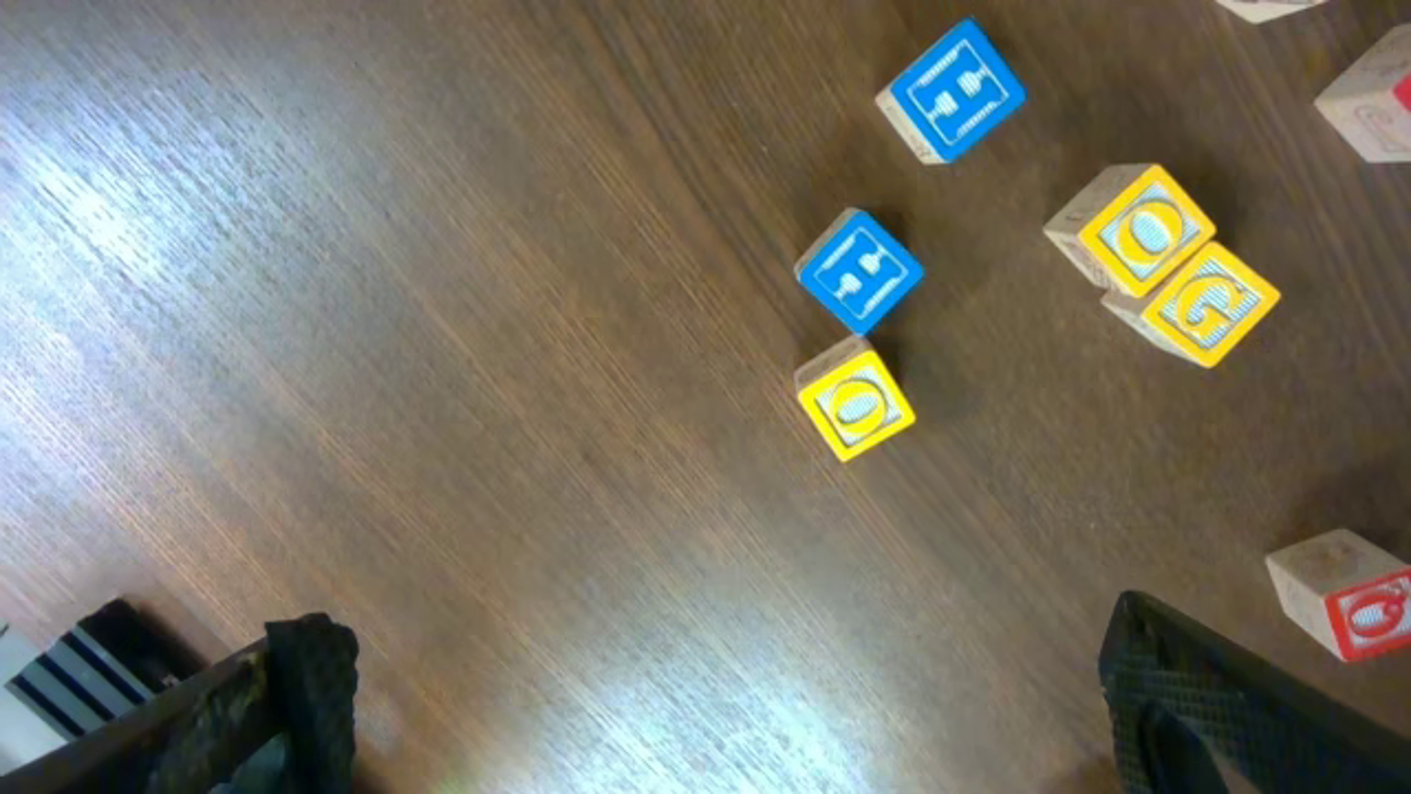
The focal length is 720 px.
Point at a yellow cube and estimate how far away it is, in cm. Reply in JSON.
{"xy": [849, 395], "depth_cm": 24.5}
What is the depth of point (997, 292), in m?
0.262
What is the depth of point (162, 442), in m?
0.307
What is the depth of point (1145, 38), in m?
0.237
